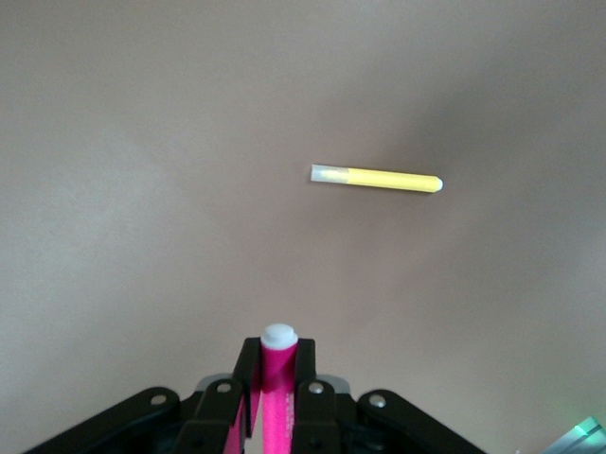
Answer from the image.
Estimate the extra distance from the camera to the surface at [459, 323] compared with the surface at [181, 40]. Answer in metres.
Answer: 0.105
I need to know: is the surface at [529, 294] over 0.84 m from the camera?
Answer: No
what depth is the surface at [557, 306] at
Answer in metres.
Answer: 0.433
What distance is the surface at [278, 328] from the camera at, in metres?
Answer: 0.146
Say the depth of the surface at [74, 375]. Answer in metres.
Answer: 0.387
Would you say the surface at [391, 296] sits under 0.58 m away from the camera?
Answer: Yes
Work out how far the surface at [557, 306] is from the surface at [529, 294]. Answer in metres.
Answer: 0.043
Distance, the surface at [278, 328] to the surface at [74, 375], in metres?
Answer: 0.357
